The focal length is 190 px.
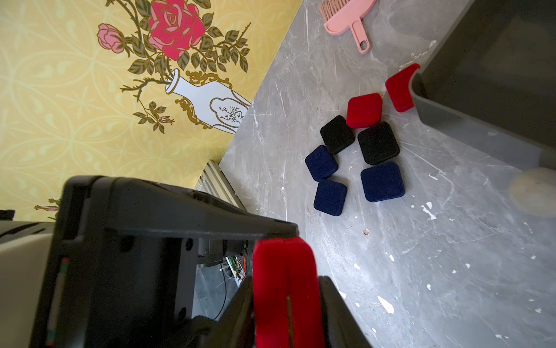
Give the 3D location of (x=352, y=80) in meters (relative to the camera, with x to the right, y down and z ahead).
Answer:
(0.143, -0.183, 0.407)

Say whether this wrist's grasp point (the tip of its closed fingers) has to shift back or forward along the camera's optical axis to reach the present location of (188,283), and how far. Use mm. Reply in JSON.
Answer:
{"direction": "forward", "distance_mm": 29}

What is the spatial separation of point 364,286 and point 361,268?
26 millimetres

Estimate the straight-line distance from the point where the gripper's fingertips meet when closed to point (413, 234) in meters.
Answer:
0.29

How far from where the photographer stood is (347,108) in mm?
405

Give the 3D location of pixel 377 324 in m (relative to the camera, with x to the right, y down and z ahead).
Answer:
(0.148, 0.221, 0.310)

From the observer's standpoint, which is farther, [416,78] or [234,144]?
[234,144]

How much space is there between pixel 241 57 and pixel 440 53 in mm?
547

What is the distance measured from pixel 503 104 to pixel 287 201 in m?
0.36

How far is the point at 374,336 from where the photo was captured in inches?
12.19

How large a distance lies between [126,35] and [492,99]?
60.5 centimetres

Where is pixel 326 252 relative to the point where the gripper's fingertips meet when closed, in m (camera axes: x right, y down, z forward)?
(0.082, 0.090, 0.286)

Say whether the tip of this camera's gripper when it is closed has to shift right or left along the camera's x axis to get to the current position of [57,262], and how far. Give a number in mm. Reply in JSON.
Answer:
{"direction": "left", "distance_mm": 98}

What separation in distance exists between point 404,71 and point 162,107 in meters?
0.57

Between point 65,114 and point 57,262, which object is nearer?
point 57,262

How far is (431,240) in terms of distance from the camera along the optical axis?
0.936ft

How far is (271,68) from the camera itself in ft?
1.88

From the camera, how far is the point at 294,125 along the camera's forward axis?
1.591 ft

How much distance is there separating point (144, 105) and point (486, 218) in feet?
2.31

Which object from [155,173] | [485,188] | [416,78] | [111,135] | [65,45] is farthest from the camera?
[155,173]

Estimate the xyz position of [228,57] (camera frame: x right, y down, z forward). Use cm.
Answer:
(-15.8, -31.1, 55.6)

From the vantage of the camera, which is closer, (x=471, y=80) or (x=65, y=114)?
(x=471, y=80)

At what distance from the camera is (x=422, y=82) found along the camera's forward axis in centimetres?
15.6

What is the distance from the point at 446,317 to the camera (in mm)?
262

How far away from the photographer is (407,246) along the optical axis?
0.993 feet

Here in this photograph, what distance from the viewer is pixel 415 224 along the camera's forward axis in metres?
0.30

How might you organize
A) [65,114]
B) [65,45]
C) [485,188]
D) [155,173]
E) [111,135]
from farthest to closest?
[155,173] > [111,135] > [65,114] > [65,45] > [485,188]
